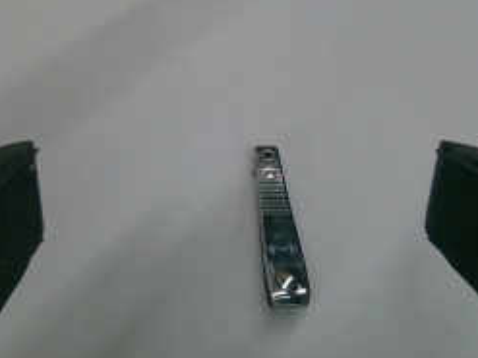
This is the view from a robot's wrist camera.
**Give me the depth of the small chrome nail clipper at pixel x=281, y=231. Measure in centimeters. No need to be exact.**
14 cm.

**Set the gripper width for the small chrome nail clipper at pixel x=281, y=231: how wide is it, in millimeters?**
12 mm.

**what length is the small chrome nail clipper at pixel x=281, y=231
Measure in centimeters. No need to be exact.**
6 cm.

